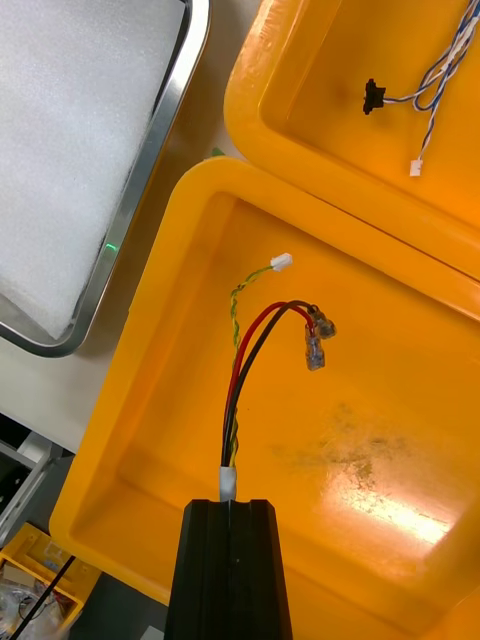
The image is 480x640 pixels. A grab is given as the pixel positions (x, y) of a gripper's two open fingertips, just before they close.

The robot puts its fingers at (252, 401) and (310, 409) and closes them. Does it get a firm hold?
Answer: No

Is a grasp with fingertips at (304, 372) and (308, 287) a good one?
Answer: Yes

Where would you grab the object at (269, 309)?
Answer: [[221, 324], [358, 348]]

